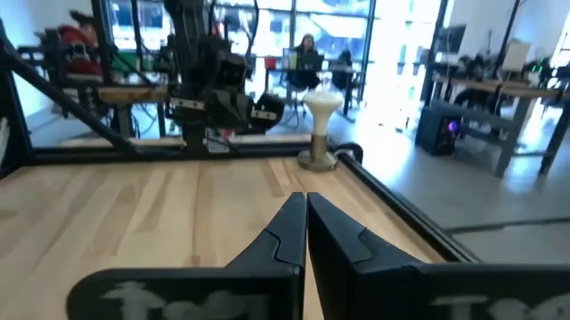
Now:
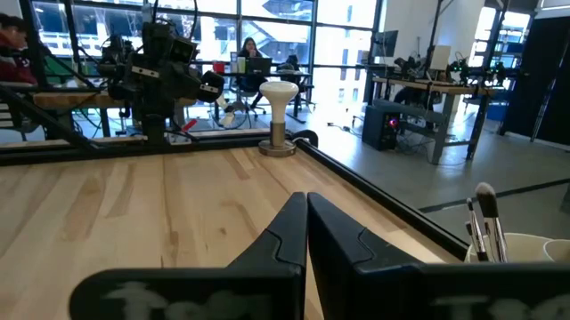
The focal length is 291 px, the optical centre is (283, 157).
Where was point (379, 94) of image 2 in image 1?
[439, 95]
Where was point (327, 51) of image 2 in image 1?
[383, 46]
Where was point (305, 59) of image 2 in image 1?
[360, 54]
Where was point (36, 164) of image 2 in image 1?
[85, 165]
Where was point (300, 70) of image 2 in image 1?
[353, 66]
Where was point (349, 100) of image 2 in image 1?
[404, 98]
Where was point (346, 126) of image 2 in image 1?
[398, 128]
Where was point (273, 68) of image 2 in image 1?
[325, 64]
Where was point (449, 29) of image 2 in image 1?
[529, 22]
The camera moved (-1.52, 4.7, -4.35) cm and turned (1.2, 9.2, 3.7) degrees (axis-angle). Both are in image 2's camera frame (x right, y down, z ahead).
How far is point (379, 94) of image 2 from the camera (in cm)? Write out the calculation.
In image 1: (439, 95)
Lens distortion: small
With the camera's turn undone = (439, 95) rotated by (-1.2, -9.2, -3.7) degrees = (379, 97)
Shift in y = 97 − 94 = 3 px, too small to triangulate
Depth by eye ≈ 400.9 cm
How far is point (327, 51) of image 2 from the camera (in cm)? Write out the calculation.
In image 1: (383, 46)
Lens distortion: small
With the camera's turn undone = (383, 46) rotated by (-1.2, -9.2, -3.7) degrees = (326, 53)
Shift in y = 53 − 51 = 2 px, too small to triangulate
Depth by eye ≈ 508.9 cm
